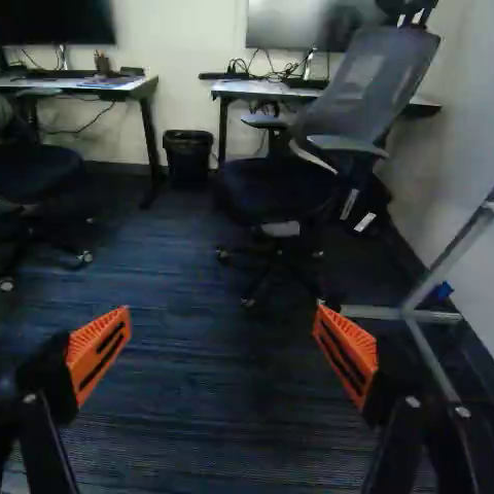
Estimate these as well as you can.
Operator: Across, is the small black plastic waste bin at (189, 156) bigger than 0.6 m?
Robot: no
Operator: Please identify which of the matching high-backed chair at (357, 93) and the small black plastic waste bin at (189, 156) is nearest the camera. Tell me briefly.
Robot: The matching high-backed chair, it seems.
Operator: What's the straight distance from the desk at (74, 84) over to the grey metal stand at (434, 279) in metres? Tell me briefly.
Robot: Around 1.92 m.
